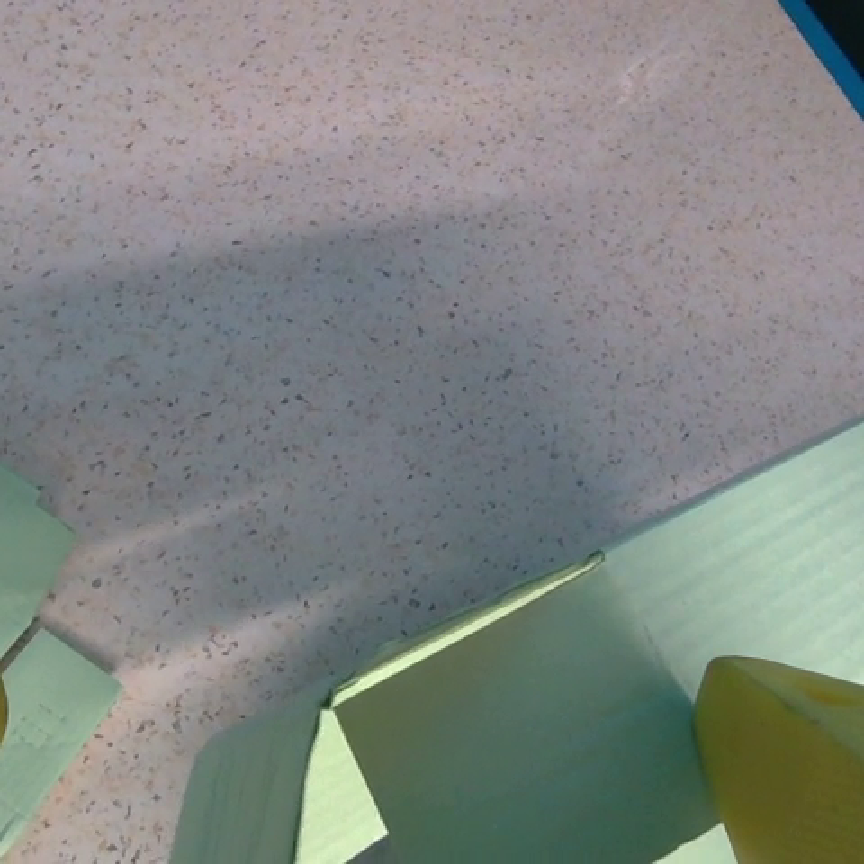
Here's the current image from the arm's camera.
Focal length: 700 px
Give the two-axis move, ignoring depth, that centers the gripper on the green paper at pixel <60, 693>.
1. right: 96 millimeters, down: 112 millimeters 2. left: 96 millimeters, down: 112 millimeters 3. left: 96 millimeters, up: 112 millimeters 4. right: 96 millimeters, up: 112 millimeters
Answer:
2
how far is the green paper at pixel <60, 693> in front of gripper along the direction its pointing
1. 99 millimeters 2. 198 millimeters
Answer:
1
